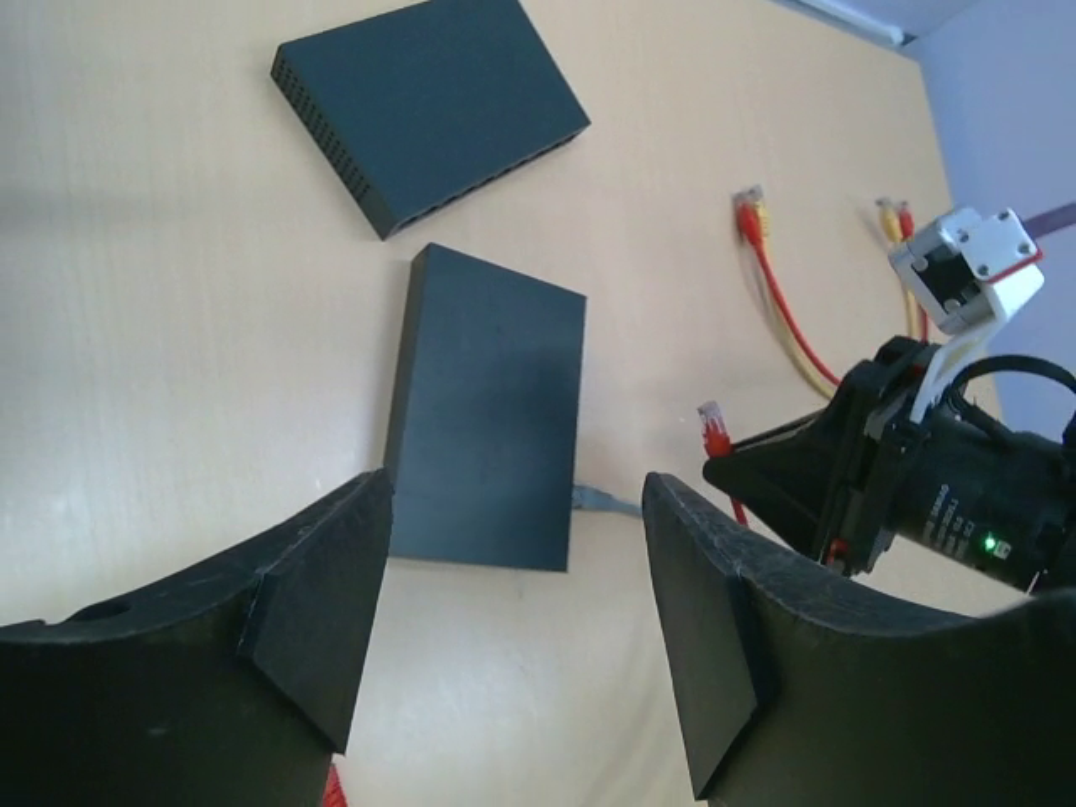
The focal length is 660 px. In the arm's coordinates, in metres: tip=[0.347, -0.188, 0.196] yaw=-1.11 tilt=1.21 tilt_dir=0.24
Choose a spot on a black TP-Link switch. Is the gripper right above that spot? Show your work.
Black TP-Link switch: at (427, 100)
Going straight down, the gripper lands at: (324, 537)
Error right in the picture ≈ 0.027 m
Error up in the picture ≈ 0.229 m
Picture right, in the arm's axes = (cos(yaw), sin(yaw)) = (cos(-1.11), sin(-1.11)) = (0.445, -0.896)
Picture up, in the arm's axes = (-sin(yaw), cos(yaw)) = (0.896, 0.445)
Move = error right × picture right + error up × picture up = 0.027 × (0.445, -0.896) + 0.229 × (0.896, 0.445) = (0.217, 0.078) m
Target = tip + move = (0.347, -0.188) + (0.217, 0.078) = (0.564, -0.110) m
Length of the move = √(0.217² + 0.078²) = 0.231 m
Lined up (within 0.02 m)? 0.231 ≥ 0.02, so no
